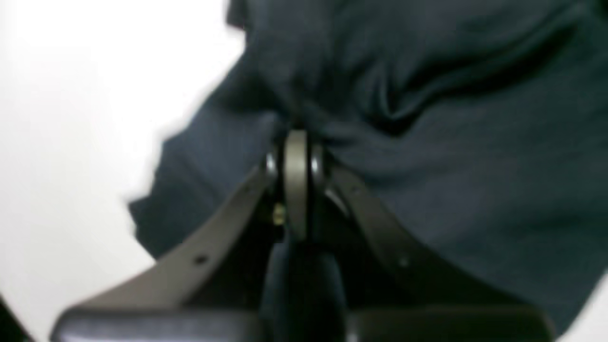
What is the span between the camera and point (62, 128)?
0.25 metres

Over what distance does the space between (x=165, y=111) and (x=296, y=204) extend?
0.579 ft

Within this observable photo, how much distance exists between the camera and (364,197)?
82 mm

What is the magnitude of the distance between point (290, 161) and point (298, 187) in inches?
0.40

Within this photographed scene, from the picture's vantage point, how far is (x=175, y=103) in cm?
21.4

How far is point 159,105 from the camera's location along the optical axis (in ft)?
0.71

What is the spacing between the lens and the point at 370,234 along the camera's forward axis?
0.215 feet

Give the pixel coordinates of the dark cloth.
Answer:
(427,143)

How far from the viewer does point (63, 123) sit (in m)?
0.24

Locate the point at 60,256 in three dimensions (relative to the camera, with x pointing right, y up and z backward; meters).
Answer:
(-0.241, -0.084, -0.253)

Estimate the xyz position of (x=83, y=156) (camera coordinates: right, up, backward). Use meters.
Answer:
(-0.206, 0.014, -0.241)

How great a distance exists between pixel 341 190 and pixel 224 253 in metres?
0.04

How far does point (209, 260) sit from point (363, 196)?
0.05 m

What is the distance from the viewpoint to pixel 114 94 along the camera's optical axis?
230 millimetres

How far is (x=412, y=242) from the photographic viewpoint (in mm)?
63
